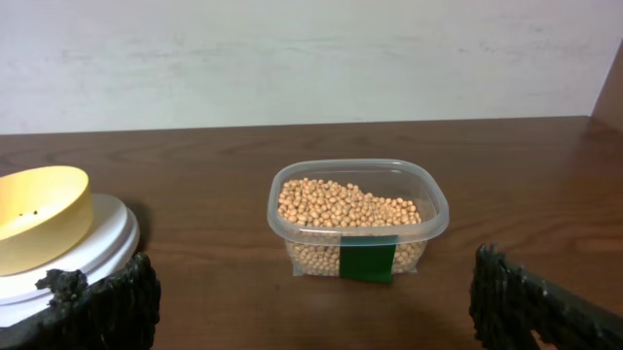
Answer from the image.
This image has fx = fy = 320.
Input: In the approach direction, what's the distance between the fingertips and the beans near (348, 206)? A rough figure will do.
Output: About 18 cm, forward only.
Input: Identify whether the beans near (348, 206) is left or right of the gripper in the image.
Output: Should be right.
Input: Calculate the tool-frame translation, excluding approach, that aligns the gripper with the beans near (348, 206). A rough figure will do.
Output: Move 4 cm right and 8 cm down.
